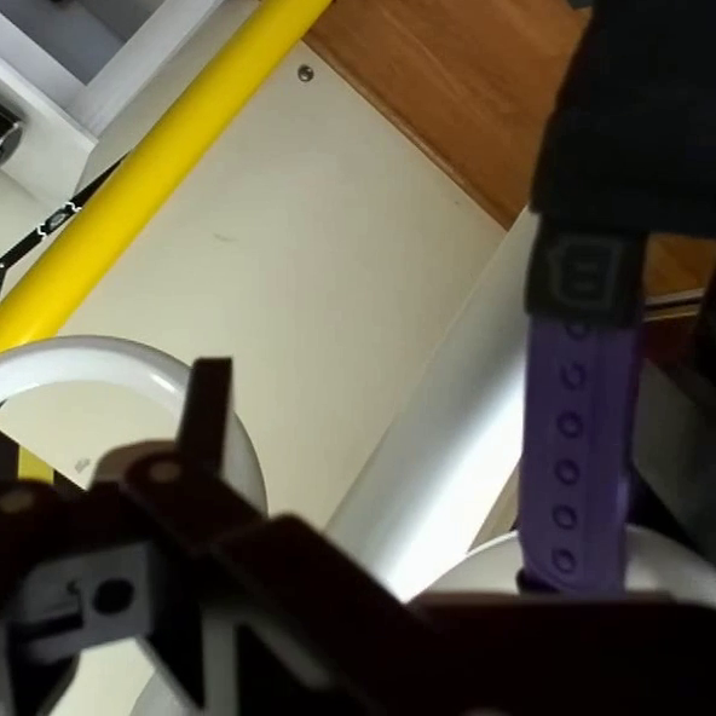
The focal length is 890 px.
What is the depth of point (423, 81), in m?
1.717
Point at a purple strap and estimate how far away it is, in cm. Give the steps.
Location: (585, 357)
Endpoints: (522, 452), (629, 459)
Size in the image = √((629 − 522)² + (459 − 452)²) = 107 px
Real size ≈ 1.9 cm
Depth = focal length × real size / size in the image = 890 × 1.9 / 107 = 15.8 cm
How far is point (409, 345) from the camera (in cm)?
178.0
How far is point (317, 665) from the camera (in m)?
0.080
